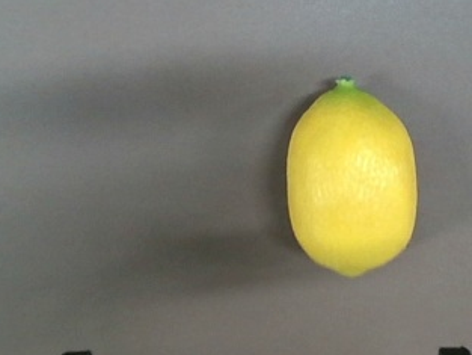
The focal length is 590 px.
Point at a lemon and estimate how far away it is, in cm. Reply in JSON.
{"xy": [352, 168], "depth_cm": 25.3}
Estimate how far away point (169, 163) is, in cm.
30.9
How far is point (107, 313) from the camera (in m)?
0.33
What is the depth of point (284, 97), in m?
0.30
